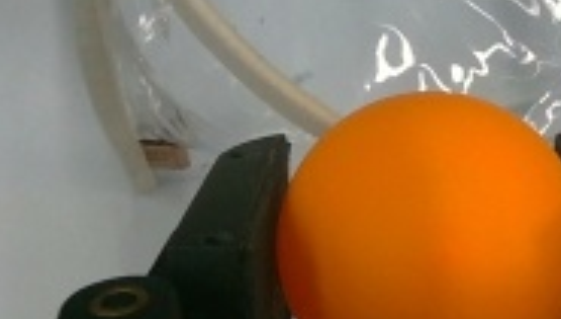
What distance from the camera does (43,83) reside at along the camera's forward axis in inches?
13.61

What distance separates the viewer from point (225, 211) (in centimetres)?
8.5

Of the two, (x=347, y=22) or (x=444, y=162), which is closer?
(x=444, y=162)

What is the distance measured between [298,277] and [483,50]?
0.889 ft

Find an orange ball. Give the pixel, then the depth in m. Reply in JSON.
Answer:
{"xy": [432, 247], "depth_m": 0.078}

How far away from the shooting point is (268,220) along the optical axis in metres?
0.088

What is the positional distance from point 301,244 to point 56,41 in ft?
0.960

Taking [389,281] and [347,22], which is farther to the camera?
[347,22]

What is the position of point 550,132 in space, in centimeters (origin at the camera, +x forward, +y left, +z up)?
(31.9, -13.6, 1.4)

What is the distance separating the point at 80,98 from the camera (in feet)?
1.123

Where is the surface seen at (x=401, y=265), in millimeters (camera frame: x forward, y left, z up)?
(79, -15, -13)

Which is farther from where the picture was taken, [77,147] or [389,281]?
[77,147]

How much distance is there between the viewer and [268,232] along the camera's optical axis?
0.287ft

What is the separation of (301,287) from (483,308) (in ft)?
0.080

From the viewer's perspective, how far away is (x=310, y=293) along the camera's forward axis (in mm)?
87

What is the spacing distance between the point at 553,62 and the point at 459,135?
10.62 inches

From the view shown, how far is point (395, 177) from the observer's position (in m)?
0.083

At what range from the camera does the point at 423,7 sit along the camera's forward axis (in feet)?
1.104
